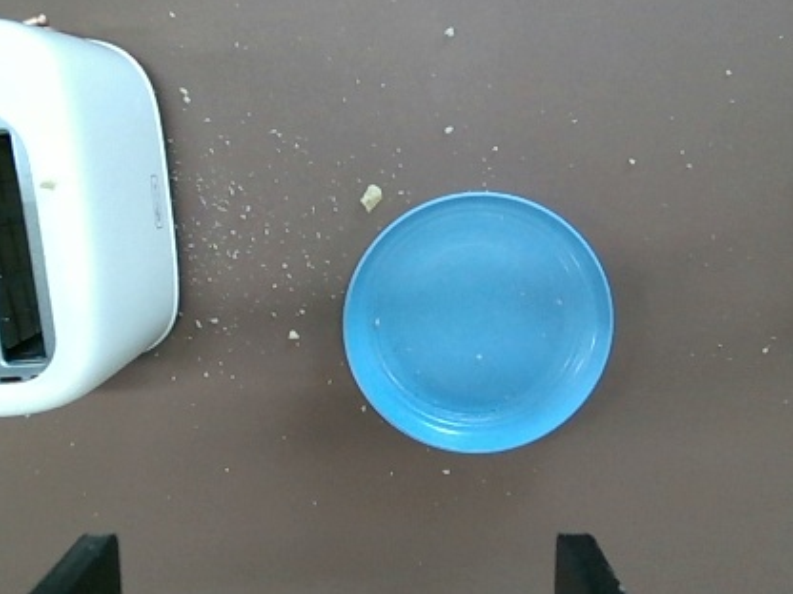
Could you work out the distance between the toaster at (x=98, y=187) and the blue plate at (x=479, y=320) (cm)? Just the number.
28.7
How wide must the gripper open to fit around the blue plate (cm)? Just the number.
19.8
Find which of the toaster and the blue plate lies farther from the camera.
blue plate
